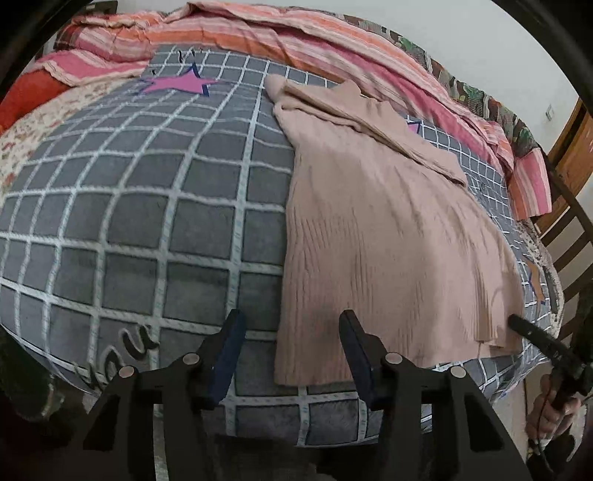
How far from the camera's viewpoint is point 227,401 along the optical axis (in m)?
0.10

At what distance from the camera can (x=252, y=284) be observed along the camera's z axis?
0.12 m

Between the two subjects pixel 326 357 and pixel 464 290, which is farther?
pixel 464 290

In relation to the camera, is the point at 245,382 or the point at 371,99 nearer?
the point at 245,382

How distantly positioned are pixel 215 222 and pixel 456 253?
20.5cm

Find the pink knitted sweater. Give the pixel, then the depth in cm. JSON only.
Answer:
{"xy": [389, 229], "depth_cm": 16.2}

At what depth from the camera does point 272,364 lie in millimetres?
116

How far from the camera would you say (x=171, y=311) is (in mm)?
108

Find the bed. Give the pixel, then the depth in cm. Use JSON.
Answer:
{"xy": [111, 207], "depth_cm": 10.7}

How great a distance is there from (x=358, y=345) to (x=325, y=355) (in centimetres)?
4.2

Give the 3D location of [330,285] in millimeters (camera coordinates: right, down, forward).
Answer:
(22, 17, 131)

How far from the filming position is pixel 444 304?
0.14 m

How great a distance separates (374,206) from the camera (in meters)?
0.17

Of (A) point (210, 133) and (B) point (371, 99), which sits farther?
(B) point (371, 99)

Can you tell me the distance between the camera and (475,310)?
0.16 m

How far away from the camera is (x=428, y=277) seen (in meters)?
0.15

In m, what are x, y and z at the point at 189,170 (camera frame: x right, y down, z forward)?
(-0.070, -0.059, 0.136)

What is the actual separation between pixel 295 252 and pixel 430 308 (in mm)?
105

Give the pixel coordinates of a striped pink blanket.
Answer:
(296,40)

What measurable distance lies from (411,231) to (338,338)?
4.15 inches
